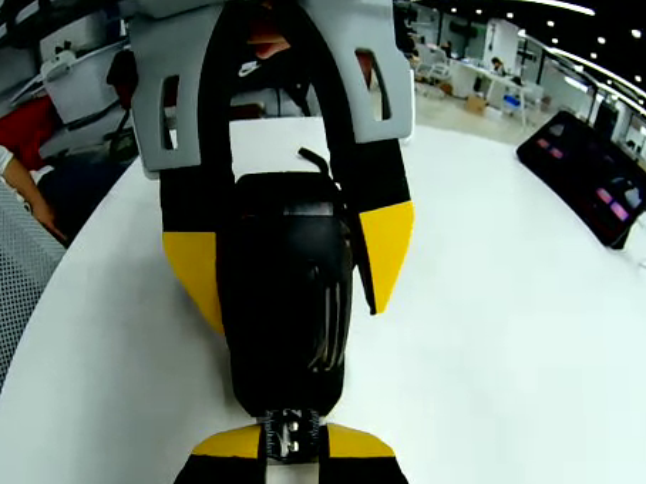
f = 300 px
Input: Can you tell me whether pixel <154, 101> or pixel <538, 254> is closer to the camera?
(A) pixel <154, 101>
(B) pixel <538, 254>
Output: A
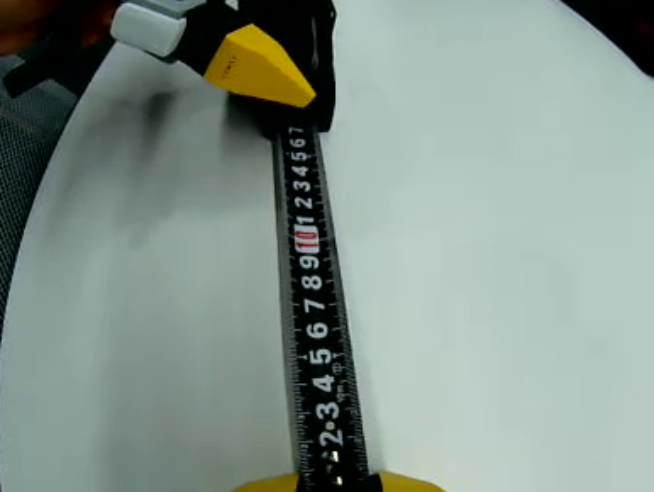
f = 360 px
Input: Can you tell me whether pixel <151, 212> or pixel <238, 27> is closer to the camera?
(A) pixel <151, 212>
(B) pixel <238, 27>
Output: B
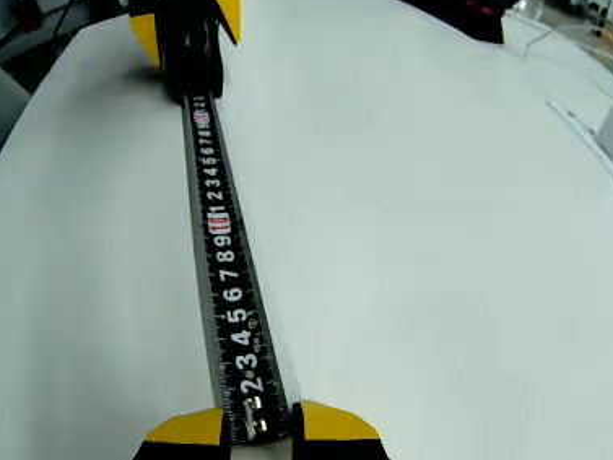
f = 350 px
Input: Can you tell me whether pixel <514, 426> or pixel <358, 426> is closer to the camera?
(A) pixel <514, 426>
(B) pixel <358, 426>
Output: B
